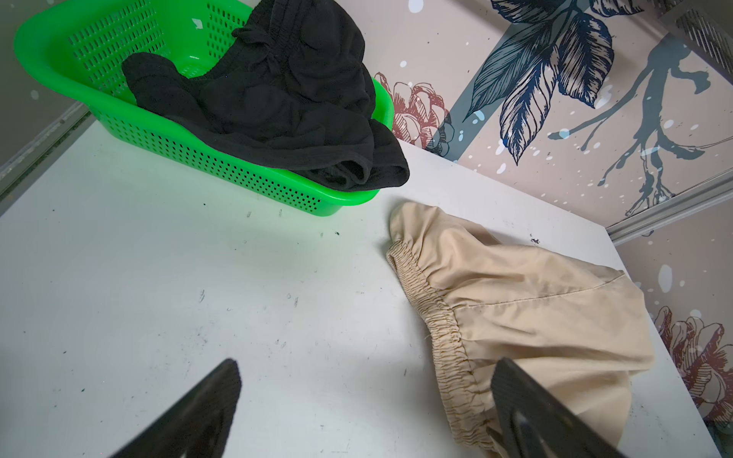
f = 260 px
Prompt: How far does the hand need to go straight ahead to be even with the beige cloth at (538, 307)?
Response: Roughly 0.187 m.

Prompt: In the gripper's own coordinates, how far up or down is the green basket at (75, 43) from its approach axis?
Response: Up 0.124 m.

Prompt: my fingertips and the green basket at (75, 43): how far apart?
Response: Roughly 0.416 m.

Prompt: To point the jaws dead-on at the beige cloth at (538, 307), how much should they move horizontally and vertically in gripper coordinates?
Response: Right 0.226 m, then down 0.152 m.

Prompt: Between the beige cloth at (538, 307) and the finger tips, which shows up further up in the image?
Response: The beige cloth at (538, 307).

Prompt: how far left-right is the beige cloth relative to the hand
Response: Right 0.226 m.

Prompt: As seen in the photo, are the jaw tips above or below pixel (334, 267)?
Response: Below.

